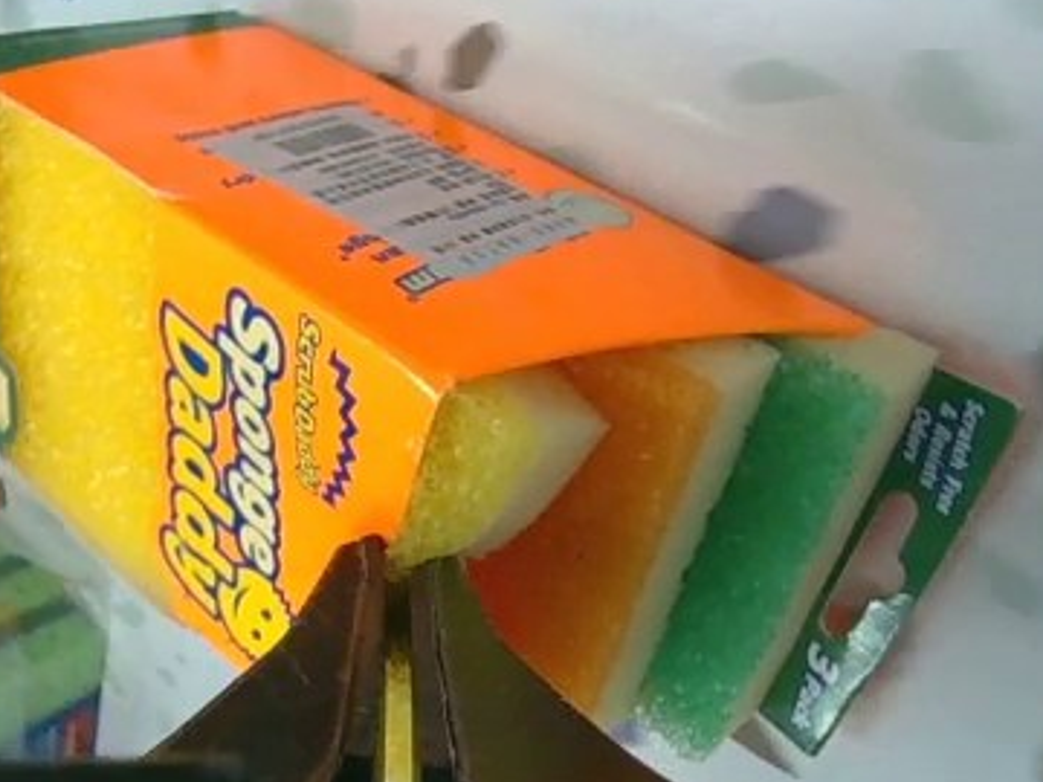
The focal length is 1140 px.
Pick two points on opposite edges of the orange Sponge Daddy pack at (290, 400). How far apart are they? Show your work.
Actual size ≈ 9.2 cm
Opposite edges: (181, 616), (439, 107)
Size in pixels = √((439 − 181)² + (616 − 107)²) = 571 px
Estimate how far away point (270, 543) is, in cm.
15.5
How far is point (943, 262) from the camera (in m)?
0.157
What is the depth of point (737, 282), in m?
0.156
